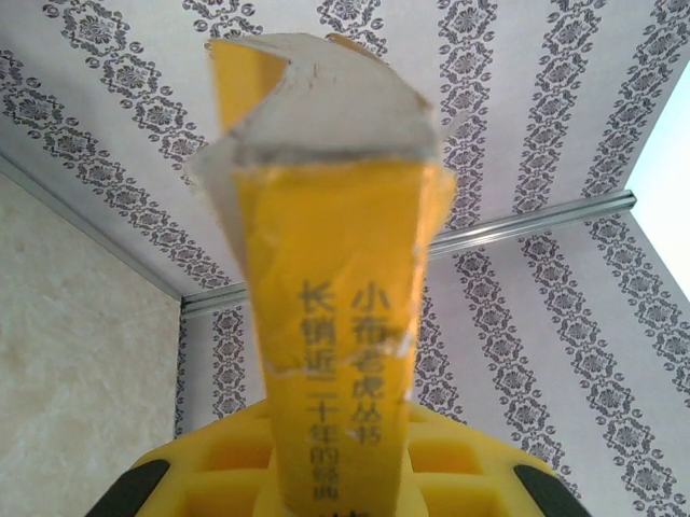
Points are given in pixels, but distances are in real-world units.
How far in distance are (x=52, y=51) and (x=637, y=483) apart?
0.967m

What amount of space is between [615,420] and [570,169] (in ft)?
1.425

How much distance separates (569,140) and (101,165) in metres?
0.737

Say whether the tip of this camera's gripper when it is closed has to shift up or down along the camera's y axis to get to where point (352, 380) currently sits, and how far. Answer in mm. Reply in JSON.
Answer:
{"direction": "up", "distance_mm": 21}

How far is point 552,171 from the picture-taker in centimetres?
76.5

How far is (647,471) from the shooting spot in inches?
25.04

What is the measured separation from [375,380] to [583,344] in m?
0.823

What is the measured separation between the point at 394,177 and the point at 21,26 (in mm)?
572

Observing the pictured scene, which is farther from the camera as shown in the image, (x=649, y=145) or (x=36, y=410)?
(x=649, y=145)

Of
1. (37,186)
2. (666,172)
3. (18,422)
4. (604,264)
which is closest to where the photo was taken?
(18,422)

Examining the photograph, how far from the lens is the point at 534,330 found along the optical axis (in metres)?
0.770

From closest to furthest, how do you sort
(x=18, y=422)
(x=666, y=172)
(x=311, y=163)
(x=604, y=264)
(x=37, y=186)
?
(x=311, y=163) < (x=18, y=422) < (x=37, y=186) < (x=666, y=172) < (x=604, y=264)

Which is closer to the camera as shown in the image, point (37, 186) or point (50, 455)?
point (50, 455)

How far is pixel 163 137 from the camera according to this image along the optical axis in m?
0.583

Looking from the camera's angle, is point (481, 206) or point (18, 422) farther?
point (481, 206)

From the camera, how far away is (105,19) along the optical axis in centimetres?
44.4

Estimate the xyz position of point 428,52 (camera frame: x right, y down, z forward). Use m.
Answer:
(0.114, -0.264, 0.530)

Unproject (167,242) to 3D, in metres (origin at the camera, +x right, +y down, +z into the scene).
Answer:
(-0.314, -0.035, 0.781)

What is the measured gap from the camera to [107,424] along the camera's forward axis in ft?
1.987

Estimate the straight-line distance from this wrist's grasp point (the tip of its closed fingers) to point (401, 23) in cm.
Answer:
51.4

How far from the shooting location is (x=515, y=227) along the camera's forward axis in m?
0.857

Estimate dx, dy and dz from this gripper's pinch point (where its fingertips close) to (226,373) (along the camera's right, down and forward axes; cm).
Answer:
(-23.0, 19.6, 78.1)

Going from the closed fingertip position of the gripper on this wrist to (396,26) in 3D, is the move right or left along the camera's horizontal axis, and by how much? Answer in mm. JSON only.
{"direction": "right", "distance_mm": 68}

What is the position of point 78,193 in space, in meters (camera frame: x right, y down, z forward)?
(-0.396, -0.105, 0.640)

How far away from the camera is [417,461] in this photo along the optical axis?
7.3 centimetres

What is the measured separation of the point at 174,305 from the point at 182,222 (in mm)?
211

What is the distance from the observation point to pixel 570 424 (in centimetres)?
68.6
